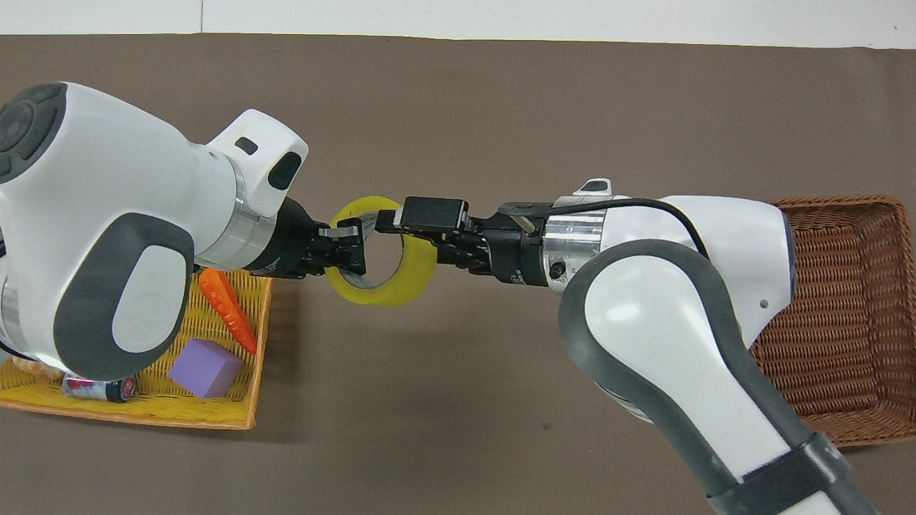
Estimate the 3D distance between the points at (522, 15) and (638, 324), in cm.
72.9
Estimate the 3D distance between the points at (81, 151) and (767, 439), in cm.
39.9
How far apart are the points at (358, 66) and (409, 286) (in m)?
0.477
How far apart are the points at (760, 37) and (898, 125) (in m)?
0.251
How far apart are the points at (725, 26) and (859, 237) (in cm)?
38.1
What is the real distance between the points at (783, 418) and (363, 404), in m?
0.629
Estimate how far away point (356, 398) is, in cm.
84.0
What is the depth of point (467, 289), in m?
0.851
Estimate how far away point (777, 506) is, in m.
0.284
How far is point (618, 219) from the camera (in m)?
0.442
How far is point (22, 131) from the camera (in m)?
0.312
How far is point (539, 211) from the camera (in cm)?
48.5
